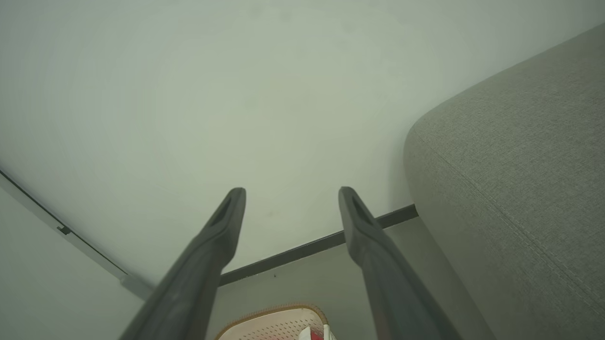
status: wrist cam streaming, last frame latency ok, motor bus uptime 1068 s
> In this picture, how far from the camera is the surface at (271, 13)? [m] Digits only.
0.448
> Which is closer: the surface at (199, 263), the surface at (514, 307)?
surface at (199, 263)
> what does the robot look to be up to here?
It seems to be approaching a beige perforated container with something red and white in it, perhaps to pick something up or put something in.
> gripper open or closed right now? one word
Open
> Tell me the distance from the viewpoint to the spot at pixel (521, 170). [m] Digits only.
0.243
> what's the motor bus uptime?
Motor bus uptime is 1068 s.
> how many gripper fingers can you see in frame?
Two gripper fingers are visible.
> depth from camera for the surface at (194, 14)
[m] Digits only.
0.454
